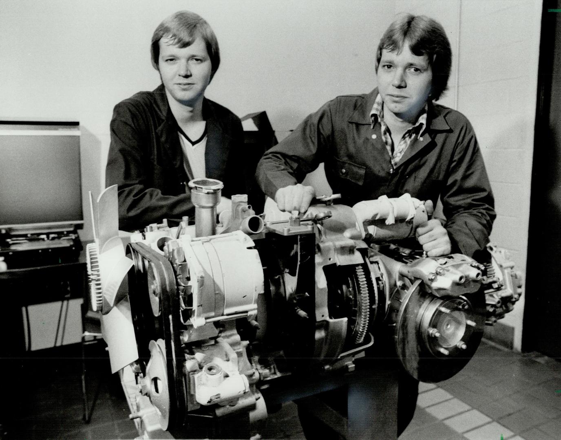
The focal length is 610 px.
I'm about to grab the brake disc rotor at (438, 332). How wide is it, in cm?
24

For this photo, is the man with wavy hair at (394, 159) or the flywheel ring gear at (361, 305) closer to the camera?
flywheel ring gear

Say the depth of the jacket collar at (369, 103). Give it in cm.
191

